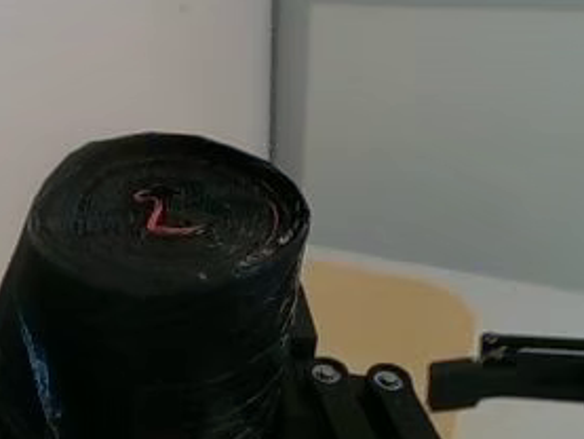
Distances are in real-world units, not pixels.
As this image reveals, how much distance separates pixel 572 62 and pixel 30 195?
574 mm

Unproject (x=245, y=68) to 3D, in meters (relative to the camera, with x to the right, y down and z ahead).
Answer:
(-0.048, -0.151, 0.841)

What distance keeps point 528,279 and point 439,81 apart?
9.12 inches

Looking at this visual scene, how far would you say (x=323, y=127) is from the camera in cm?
93.0

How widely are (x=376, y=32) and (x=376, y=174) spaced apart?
0.15 meters

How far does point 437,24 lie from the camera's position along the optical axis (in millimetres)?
867

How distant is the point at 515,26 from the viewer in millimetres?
853

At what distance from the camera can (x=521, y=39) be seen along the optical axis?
2.807ft

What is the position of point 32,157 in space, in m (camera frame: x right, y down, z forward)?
(-0.156, -0.038, 0.484)

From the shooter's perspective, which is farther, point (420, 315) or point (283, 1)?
point (283, 1)

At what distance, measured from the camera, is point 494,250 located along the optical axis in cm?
93.4

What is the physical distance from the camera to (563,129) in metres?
0.88

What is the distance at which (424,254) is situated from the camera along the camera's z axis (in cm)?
95.3

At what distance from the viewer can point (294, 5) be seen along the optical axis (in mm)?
892

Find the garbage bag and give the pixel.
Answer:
(140, 292)

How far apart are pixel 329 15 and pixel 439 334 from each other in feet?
1.31
